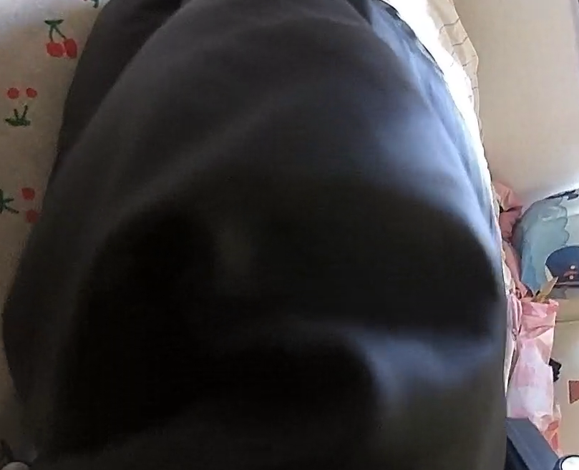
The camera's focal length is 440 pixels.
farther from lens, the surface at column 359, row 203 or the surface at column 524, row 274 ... surface at column 524, row 274
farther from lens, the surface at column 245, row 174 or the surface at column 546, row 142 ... surface at column 546, row 142
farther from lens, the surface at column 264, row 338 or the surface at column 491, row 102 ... surface at column 491, row 102
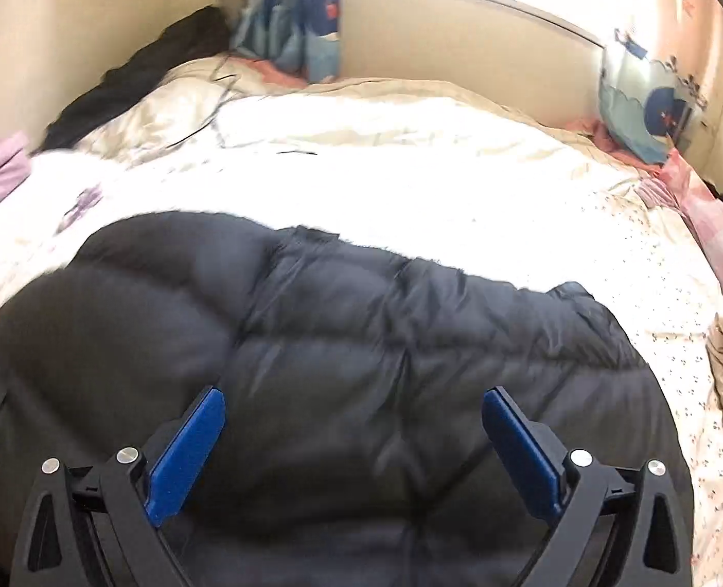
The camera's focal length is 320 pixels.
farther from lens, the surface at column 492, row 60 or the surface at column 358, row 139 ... surface at column 492, row 60
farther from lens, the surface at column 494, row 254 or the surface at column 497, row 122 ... surface at column 497, row 122
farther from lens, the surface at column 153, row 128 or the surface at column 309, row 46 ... surface at column 309, row 46
